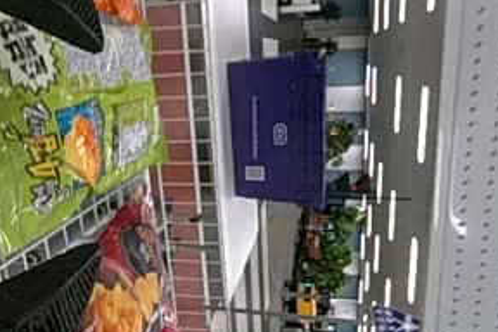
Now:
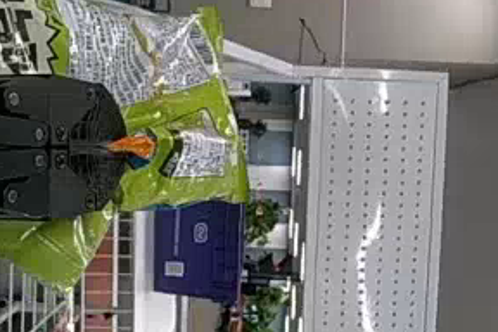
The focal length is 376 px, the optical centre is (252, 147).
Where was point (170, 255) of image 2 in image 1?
[249, 158]
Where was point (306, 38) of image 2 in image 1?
out of view
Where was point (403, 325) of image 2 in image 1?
out of view
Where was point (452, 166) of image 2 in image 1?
out of view
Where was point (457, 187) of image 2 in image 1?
out of view
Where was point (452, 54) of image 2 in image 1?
out of view
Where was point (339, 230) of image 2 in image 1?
[491, 66]
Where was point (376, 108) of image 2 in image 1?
out of view
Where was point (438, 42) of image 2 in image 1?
out of view
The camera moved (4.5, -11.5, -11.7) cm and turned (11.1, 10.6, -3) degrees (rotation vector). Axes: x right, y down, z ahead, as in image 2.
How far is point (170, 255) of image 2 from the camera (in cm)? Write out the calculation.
In image 1: (249, 158)
Lens distortion: small
With the camera's turn undone = (249, 158) rotated by (-11.1, -10.6, 3) degrees = (175, 231)
Shift in y = 231 - 255 = -24 px
Pixels from centre = 231 - 147 = 84 px
Depth = (focal length * move down - pixels from centre * move ahead) / shift = (376 * (-11.5) - 84 * (-11.7)) / (-24) = (-4324 - (-982.8)) / (-24) = -3341.2 / (-24) = 139.2 cm
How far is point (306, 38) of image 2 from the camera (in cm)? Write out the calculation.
In image 1: out of view, so can't triangulate
Estimated depth ~ 217.4 cm
